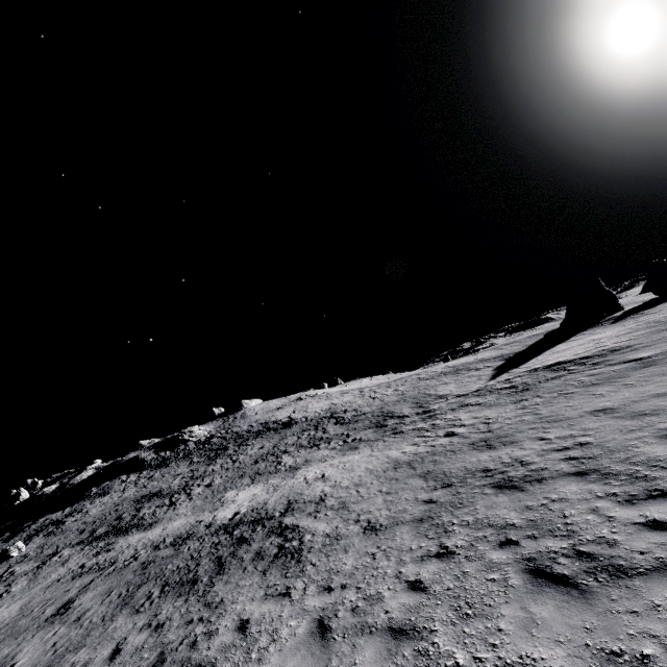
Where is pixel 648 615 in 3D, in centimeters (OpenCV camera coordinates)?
(372, 333, 393)

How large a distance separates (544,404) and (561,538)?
1155 cm

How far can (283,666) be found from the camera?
5.64 meters

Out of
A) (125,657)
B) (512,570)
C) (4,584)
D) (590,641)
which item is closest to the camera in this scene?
(590,641)

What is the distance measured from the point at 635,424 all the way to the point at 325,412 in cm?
3720

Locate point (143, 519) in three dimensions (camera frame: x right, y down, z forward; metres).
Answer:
(-15.01, 14.68, 26.31)

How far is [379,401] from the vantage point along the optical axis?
128 feet

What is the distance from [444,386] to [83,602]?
32155 millimetres

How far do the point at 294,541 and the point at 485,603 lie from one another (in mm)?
7624

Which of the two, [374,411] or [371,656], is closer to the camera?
[371,656]

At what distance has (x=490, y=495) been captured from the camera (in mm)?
8930

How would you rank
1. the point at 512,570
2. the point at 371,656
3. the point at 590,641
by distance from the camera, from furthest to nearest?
the point at 512,570
the point at 371,656
the point at 590,641

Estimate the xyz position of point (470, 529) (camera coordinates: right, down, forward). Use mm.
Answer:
(3121, 4473, 7594)

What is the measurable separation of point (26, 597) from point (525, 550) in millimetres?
25831

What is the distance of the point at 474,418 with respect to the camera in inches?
730

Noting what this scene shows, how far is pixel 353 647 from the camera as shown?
5.43 metres

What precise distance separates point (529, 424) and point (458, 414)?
7.35m

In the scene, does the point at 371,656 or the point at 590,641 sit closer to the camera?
the point at 590,641

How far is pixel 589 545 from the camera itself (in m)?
5.50

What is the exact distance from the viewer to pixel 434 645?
15.7ft

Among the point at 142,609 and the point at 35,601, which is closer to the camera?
the point at 142,609

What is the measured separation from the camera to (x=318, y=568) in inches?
347

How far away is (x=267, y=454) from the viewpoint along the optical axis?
3238cm
